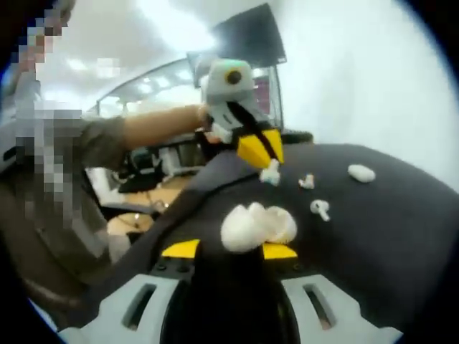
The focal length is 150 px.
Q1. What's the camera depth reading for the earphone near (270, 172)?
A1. 6 inches.

